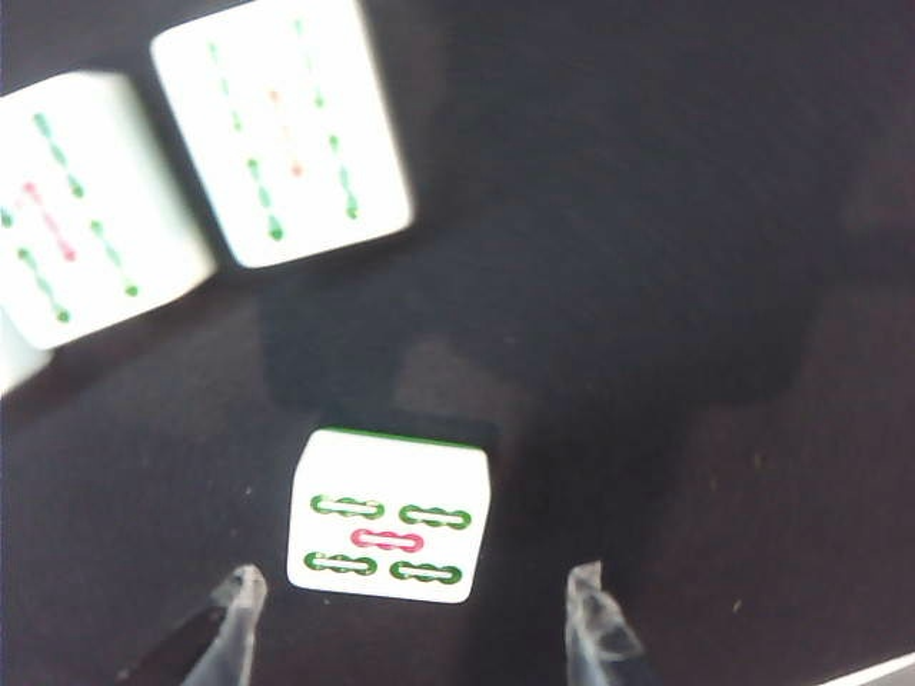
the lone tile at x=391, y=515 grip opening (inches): 1.8
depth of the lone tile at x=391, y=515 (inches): 5.8
